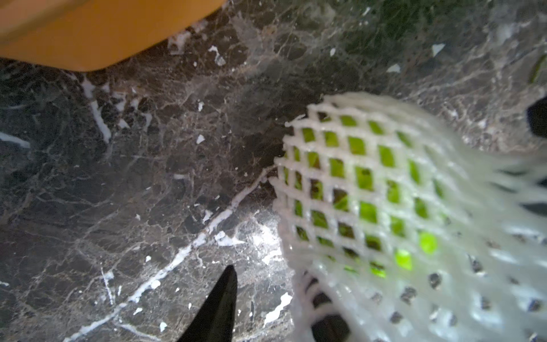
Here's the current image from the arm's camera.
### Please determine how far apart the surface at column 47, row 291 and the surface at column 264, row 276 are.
Approximately 17.0 cm

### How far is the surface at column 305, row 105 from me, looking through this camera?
Approximately 12.6 cm

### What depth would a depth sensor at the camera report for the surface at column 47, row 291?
Approximately 14.9 cm

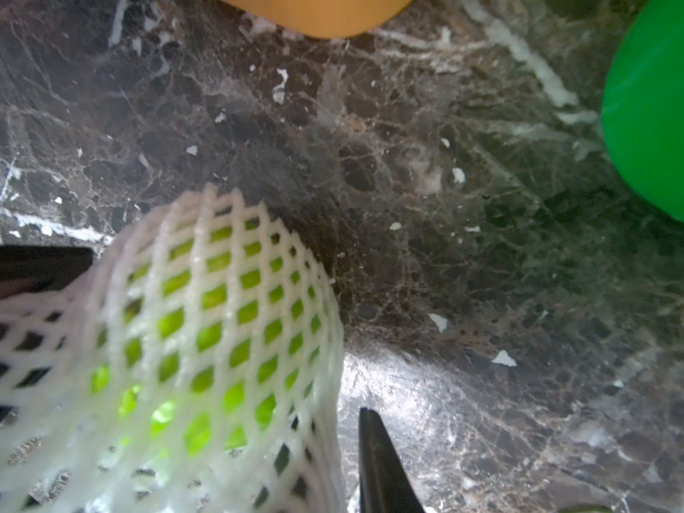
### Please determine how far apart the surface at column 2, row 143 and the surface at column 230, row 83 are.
Approximately 15.3 cm

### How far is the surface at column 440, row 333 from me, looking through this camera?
Approximately 12.0 cm

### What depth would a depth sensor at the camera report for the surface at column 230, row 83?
Approximately 12.6 cm

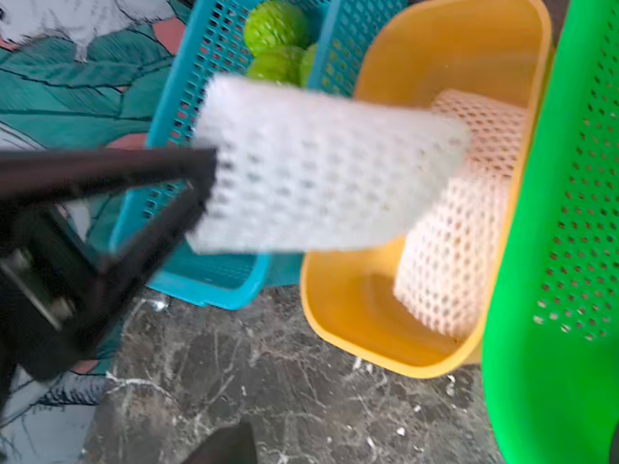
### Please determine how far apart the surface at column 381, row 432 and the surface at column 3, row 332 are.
Approximately 25.6 cm

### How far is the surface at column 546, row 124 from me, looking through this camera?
Approximately 20.1 cm

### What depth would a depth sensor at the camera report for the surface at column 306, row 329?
Approximately 44.4 cm

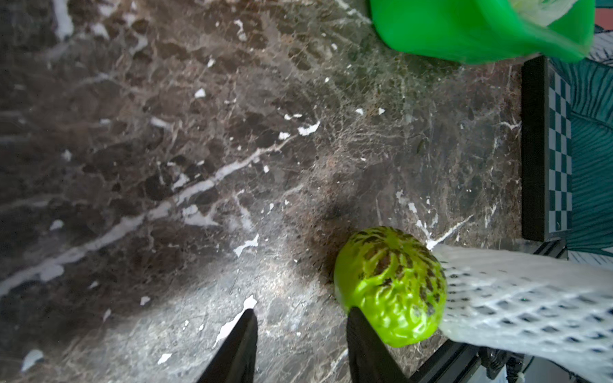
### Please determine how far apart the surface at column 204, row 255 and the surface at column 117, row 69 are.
Approximately 10.6 cm

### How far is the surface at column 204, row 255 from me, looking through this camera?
Approximately 13.9 cm

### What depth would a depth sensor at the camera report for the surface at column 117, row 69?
Approximately 11.7 cm

